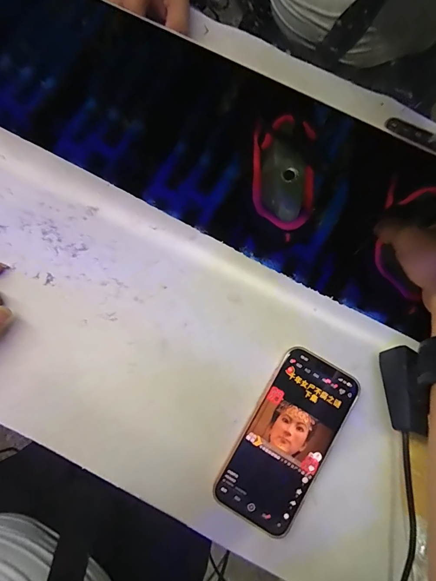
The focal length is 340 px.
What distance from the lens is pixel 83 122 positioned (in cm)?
46.5

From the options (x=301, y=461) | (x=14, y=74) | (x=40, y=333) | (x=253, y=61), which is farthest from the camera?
(x=14, y=74)

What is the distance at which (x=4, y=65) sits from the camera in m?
0.460

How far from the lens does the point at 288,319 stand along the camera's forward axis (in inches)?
13.53

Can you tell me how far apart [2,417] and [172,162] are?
0.359 m

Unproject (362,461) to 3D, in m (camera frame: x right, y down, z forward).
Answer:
(0.140, 0.166, 0.329)

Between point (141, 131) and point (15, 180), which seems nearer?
point (15, 180)

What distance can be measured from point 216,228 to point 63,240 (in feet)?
0.616

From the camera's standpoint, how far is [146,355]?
34.9 centimetres

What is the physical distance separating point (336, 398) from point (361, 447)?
0.054 m

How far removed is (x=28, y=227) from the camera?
369 mm

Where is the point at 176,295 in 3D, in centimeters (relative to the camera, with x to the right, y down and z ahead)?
(-4.4, 0.6, 35.8)

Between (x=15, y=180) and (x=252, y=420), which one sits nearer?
(x=252, y=420)

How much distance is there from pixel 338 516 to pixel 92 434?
0.825 ft

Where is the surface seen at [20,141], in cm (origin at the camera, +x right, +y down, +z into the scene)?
(-22.4, -16.8, 38.5)

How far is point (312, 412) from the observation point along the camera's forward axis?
12.85 inches

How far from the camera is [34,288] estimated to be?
362mm

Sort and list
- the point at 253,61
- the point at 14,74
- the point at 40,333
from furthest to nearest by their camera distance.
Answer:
the point at 14,74, the point at 253,61, the point at 40,333

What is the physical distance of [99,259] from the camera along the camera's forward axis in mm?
363

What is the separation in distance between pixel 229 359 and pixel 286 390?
63 millimetres

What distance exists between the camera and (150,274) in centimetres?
36.0

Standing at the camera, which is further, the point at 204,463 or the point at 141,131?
the point at 141,131

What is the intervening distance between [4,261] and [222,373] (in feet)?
0.844
